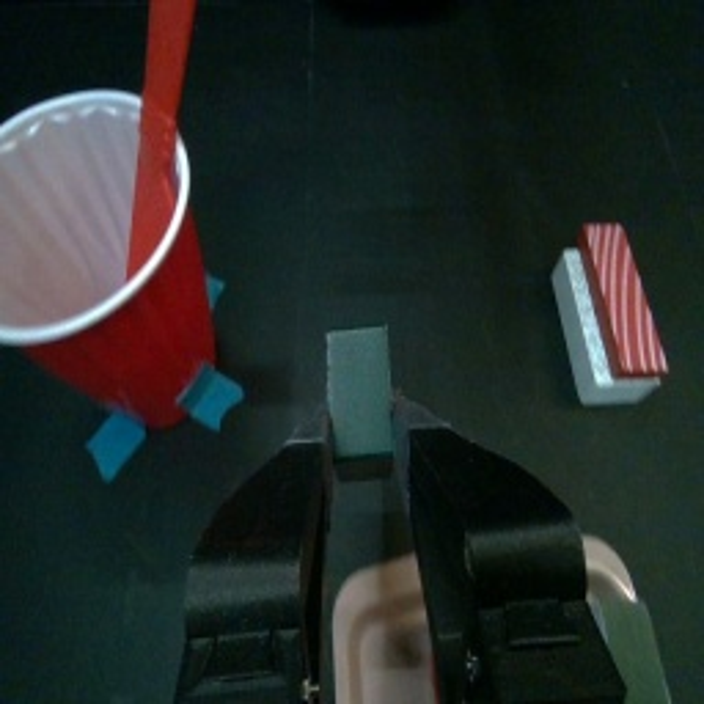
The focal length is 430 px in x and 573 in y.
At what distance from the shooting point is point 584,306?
0.25m

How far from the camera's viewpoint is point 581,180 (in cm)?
31.6

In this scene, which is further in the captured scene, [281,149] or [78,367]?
[281,149]

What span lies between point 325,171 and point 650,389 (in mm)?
235

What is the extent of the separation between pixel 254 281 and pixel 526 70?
0.27 m

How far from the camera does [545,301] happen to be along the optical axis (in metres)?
0.28

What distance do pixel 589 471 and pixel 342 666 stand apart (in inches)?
6.17

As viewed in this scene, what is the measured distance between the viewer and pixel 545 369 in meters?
0.26

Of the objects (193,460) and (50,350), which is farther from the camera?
(193,460)

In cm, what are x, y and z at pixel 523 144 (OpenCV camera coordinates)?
(13.0, -12.1, 32.7)

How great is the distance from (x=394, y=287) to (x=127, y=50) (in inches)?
11.95

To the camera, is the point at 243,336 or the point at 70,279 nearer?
the point at 70,279

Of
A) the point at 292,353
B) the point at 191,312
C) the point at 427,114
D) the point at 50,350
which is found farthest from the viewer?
the point at 427,114

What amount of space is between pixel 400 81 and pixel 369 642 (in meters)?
0.31

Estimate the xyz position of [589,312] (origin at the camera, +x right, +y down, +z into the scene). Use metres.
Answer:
(0.140, -0.019, 0.253)

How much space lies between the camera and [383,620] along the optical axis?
21.5cm

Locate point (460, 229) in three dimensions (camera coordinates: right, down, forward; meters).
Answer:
(0.075, -0.066, 0.300)

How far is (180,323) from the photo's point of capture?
0.654 feet

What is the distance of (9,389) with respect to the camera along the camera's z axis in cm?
26.1

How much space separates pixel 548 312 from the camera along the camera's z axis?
277 mm

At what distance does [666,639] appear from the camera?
0.21 m

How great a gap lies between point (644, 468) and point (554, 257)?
11.4cm

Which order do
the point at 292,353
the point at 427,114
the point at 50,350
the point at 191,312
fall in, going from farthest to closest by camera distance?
the point at 427,114
the point at 292,353
the point at 191,312
the point at 50,350
